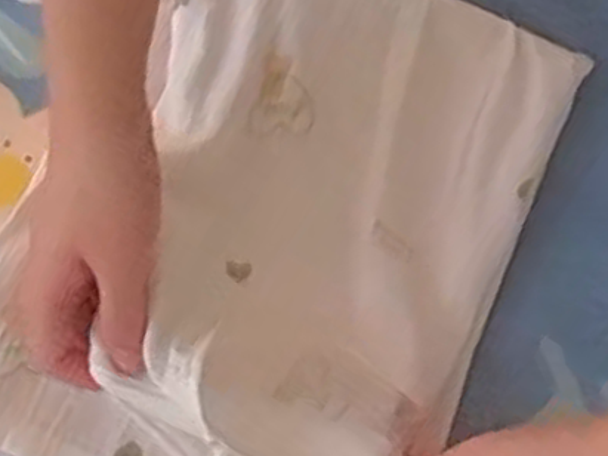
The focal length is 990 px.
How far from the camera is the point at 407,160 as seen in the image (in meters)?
0.46

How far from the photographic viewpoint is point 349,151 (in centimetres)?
45.8

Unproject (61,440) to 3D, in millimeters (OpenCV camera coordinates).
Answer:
(-107, 94, 424)

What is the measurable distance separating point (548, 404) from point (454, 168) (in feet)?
0.38

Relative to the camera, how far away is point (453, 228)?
17.79 inches

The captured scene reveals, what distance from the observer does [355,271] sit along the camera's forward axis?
441 millimetres

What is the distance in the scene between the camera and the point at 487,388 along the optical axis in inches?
17.89

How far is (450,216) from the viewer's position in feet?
1.49

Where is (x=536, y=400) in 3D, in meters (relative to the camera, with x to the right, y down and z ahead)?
(0.104, 0.078, 0.452)

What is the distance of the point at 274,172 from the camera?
1.479 feet

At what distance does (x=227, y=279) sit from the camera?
43.4cm

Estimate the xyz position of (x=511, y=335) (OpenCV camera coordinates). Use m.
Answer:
(0.094, 0.050, 0.460)

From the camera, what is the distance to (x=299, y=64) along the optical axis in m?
0.46
